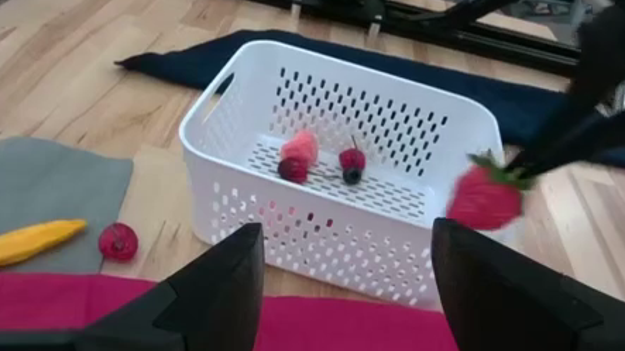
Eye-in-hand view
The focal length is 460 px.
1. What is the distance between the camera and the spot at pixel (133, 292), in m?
0.258m
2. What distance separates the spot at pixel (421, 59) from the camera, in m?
0.568m
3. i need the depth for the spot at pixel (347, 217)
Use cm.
24.4cm
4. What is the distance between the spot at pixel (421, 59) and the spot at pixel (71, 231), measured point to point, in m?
0.444m
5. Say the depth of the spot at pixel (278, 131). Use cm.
38.1cm
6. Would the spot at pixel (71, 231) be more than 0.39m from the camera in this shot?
no
